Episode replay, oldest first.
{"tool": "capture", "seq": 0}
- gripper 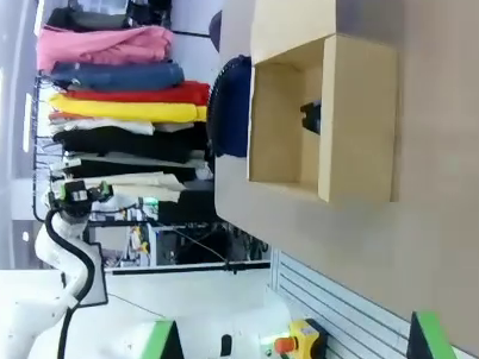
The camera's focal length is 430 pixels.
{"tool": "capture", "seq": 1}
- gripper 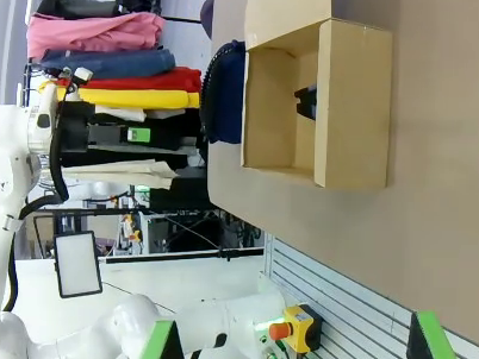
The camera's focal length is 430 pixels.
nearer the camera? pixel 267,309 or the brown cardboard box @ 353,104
the brown cardboard box @ 353,104

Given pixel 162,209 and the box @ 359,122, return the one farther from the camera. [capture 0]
pixel 162,209

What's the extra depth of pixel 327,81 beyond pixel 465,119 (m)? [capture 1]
~0.07 meters

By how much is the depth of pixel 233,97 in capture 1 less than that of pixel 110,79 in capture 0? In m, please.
1.12 meters

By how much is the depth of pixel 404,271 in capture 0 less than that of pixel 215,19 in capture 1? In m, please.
0.61 meters

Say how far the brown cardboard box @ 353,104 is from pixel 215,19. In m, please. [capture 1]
~0.72 meters

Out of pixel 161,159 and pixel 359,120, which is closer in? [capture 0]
pixel 359,120

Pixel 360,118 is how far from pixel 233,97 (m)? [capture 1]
~0.38 meters

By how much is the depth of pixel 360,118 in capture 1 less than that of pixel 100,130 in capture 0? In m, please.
1.47 meters

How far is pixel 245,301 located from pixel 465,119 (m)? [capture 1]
~0.73 meters

